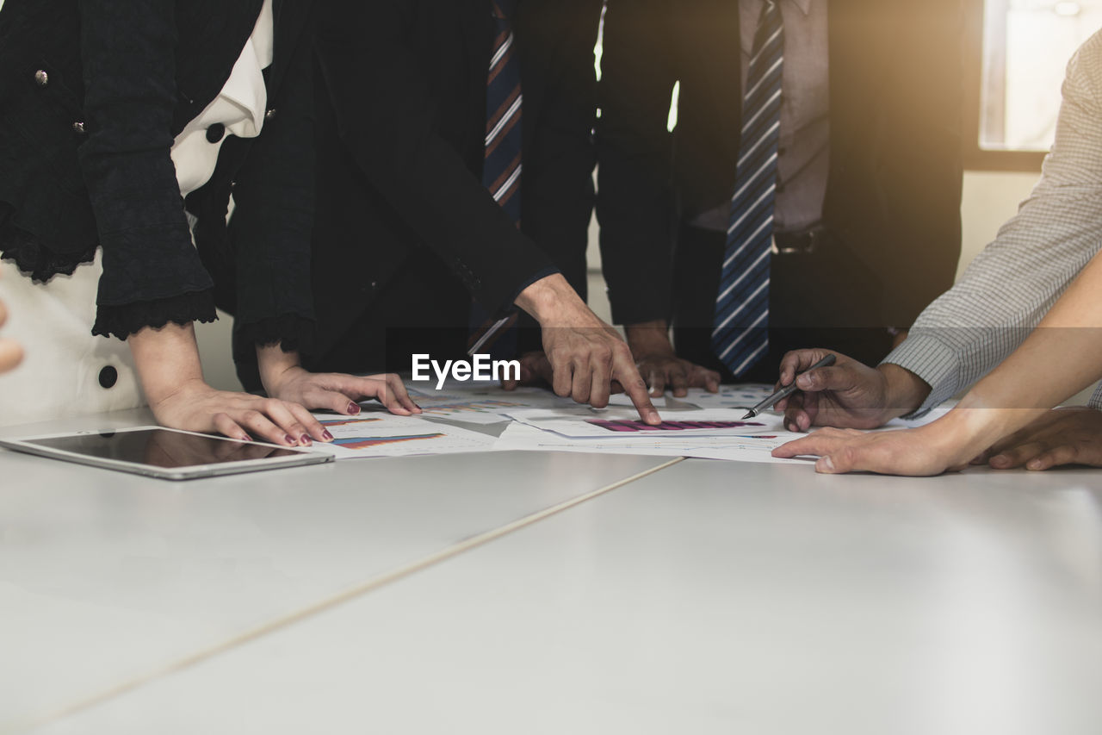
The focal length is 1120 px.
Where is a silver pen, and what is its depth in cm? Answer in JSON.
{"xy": [787, 389], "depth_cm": 120.5}
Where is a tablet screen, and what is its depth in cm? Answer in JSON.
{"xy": [161, 448], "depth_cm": 91.4}
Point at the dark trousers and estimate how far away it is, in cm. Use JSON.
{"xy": [794, 303], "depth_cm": 188.8}
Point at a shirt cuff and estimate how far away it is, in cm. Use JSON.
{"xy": [928, 368], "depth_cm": 125.3}
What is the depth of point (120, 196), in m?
1.008
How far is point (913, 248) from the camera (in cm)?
181.0
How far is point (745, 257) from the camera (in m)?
1.729
